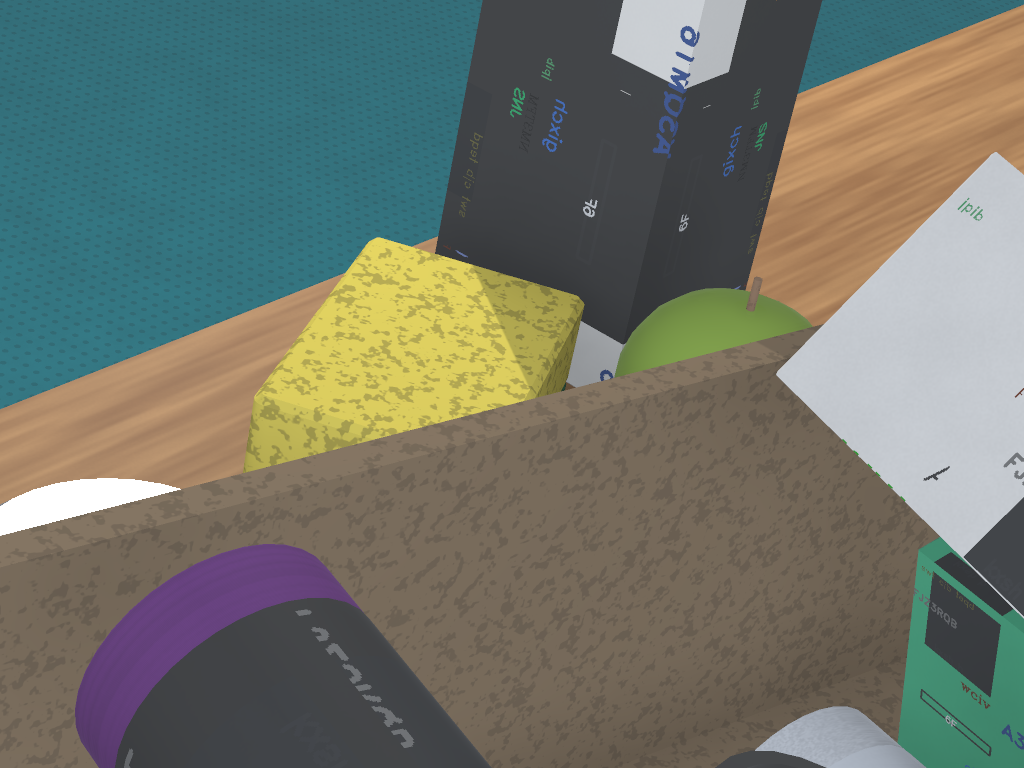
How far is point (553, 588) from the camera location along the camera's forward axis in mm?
570

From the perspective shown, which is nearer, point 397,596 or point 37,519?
point 397,596

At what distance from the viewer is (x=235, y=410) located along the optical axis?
73.9 centimetres

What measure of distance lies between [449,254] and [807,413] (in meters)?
0.228

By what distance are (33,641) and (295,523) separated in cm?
5.9

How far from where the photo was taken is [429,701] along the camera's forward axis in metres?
0.427

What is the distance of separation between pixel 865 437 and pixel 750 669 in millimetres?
140

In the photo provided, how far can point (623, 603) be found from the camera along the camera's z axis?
59.1 centimetres

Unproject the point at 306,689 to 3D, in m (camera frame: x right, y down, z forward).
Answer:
(-0.034, 0.051, 0.415)

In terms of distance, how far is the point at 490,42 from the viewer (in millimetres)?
761

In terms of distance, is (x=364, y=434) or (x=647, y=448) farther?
(x=364, y=434)

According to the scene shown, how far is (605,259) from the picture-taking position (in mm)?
759

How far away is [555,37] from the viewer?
2.443ft

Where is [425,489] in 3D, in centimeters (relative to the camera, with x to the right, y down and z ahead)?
(-1.8, 2.2, 52.3)

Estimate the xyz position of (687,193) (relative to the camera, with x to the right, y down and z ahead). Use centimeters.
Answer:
(5.3, -5.8, 75.3)

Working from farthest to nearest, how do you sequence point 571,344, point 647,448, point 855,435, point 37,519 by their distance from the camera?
point 571,344
point 37,519
point 647,448
point 855,435

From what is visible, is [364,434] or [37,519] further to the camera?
[364,434]

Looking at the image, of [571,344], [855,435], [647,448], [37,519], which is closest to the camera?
[855,435]

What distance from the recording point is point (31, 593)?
468 mm

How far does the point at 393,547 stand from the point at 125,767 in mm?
112

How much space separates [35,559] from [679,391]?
0.530 ft

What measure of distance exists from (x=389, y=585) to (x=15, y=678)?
0.089 meters

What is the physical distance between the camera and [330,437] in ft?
2.230
